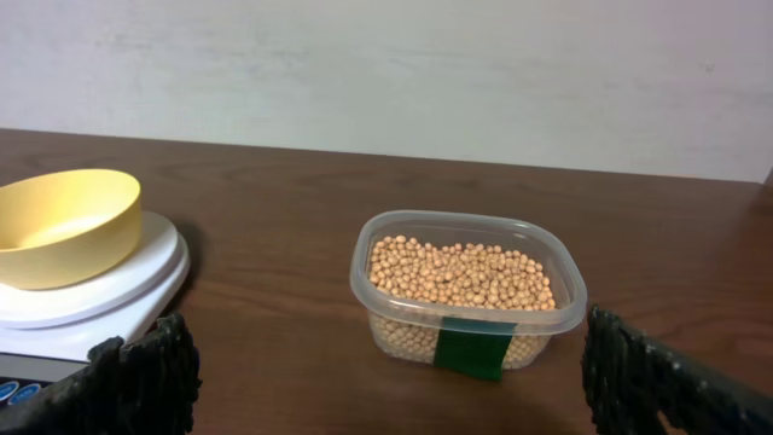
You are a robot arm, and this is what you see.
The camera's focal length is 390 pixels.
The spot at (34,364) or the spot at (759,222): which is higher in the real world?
the spot at (34,364)
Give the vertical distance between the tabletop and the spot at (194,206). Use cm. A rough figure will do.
about 0 centimeters
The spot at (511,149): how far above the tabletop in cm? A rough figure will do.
about 2 centimeters
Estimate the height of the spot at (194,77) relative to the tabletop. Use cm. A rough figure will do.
about 11 centimeters
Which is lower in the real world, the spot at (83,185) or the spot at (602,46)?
the spot at (83,185)
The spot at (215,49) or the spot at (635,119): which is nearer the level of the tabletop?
the spot at (635,119)
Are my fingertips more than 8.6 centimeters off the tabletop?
yes
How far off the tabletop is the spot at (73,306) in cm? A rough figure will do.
about 4 centimeters
